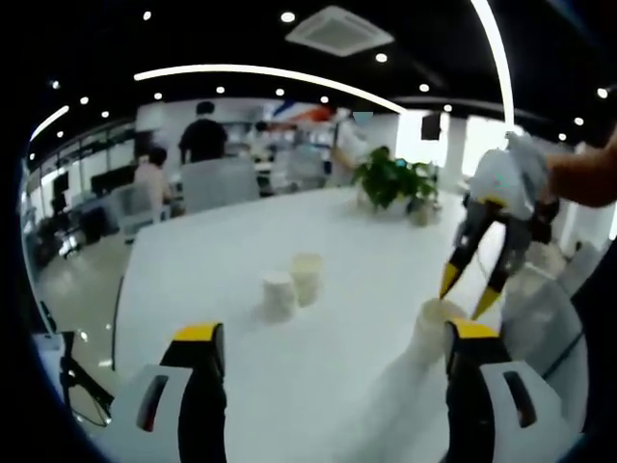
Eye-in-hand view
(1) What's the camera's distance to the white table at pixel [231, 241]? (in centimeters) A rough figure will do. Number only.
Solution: 62
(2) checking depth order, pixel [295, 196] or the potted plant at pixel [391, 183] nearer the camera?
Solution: potted plant at pixel [391, 183]
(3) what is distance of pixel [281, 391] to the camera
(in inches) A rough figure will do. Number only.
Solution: 9
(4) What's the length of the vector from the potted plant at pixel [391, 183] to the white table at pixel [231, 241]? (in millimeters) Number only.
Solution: 654
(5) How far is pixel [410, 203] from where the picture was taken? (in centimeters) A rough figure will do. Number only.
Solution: 90
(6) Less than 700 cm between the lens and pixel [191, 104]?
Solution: yes
